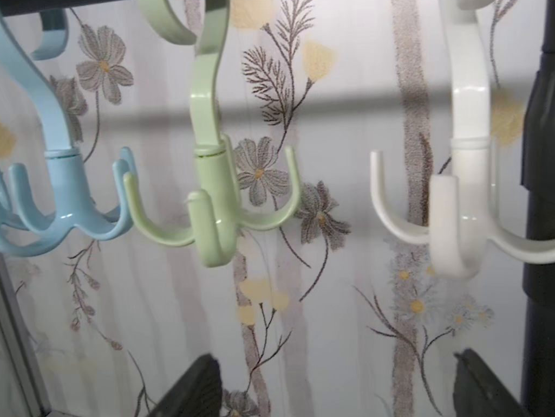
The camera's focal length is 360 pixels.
(1) Depth of the surface at column 232, row 327 minus depth of the surface at column 328, row 140 (centimetres)? Digits only.
Solution: 18.7
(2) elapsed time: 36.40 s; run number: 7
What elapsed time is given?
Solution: The elapsed time given is 36.40 s.
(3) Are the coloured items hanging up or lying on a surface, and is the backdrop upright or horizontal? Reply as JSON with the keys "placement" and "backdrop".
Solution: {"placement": "hanging up", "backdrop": "upright"}
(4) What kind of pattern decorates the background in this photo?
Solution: The background has a pattern of flowers, stems and leaves with soft vertical stripes.
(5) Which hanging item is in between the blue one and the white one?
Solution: The light green multi-pronged hook is between the blue one and the white one.
